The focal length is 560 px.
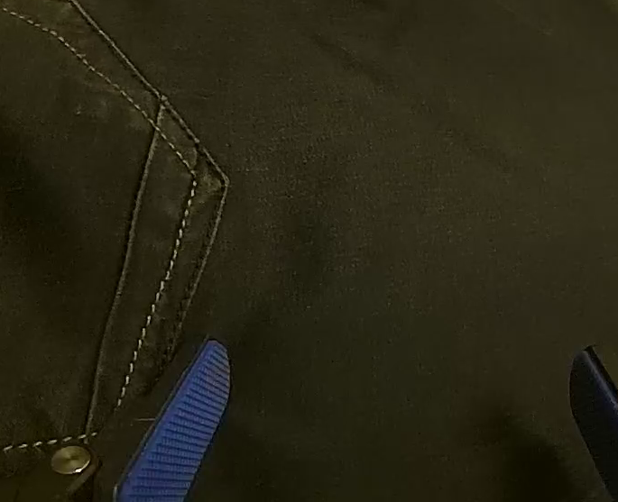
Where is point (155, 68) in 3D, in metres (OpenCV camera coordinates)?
(-0.046, -0.052, 0.153)

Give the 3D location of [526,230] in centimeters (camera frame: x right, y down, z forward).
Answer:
(7.2, -0.6, 17.7)

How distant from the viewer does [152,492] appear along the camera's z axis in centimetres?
8.4

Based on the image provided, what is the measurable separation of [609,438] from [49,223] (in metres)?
0.132

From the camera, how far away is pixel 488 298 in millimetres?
164

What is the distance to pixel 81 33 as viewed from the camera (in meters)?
0.145

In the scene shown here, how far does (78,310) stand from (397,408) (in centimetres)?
8.4

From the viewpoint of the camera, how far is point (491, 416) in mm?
149

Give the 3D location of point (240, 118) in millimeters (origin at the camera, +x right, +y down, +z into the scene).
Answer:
(-20, -37, 156)

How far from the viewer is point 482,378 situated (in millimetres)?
153

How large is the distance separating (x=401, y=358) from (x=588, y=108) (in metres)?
0.144

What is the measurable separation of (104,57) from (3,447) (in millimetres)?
105

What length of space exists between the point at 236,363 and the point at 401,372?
4.4 cm

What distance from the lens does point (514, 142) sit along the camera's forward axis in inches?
7.46

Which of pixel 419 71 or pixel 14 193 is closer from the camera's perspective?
pixel 14 193

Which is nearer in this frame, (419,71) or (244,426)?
(244,426)

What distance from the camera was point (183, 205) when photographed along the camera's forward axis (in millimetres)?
141

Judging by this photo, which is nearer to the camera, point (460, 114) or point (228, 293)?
point (228, 293)

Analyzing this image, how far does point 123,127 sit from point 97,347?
0.187 ft

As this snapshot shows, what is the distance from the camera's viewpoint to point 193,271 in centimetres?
13.7

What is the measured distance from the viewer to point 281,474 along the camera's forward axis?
0.130m
